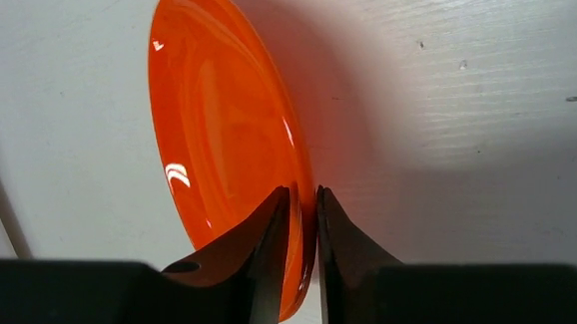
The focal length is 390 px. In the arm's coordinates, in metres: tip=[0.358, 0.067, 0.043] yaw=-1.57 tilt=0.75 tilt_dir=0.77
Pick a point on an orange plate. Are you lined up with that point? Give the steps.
Orange plate: at (232, 145)
Where the gripper would land if it went straight down: (344, 169)
Error right in the image: about -0.058 m
Error up in the image: about 0.003 m
Image right, in the arm's axes = (cos(yaw), sin(yaw)) = (cos(-1.57), sin(-1.57)) = (0.001, -1.000)
Image up, in the arm's axes = (-sin(yaw), cos(yaw)) = (1.000, 0.001)
Move = error right * image right + error up * image up = -0.058 * (0.001, -1.000) + 0.003 * (1.000, 0.001) = (0.003, 0.058) m
Target = tip + move = (0.358, 0.067) + (0.003, 0.058) = (0.361, 0.125) m
Distance to move = sqrt(0.003^2 + 0.058^2) = 0.058 m
Lined up (within 0.02 m)? 0.058 >= 0.02, so no
